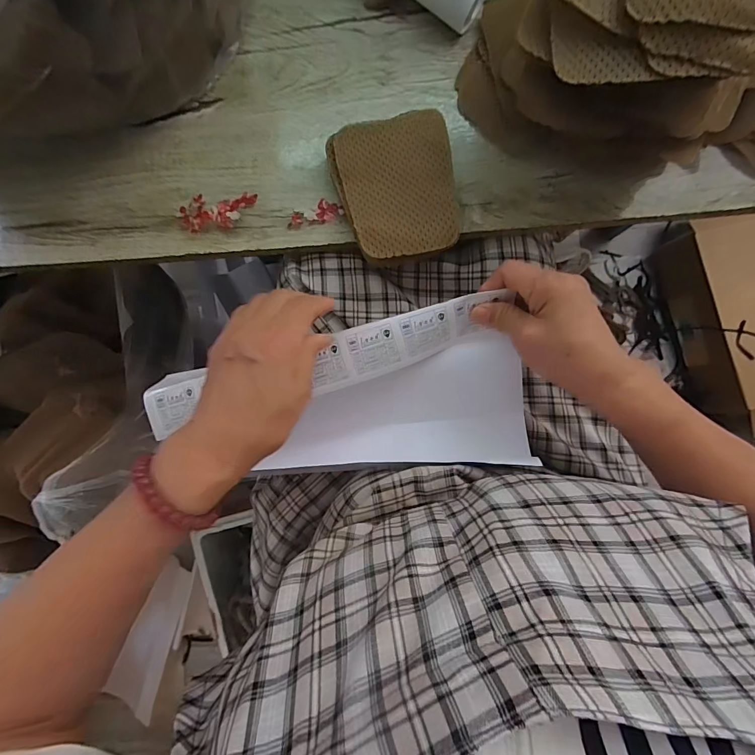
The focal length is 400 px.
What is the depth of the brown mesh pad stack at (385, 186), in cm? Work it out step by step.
Edges: (381, 119), (412, 258)
Physical span ≈ 12.6 cm
Span in the image = sqrt((412 - 381)^2 + (258 - 119)^2) = 142 px
Distance from the camera = focal length * physical span / span in the image = 400 * 12.6 / 142 = 35.5 cm
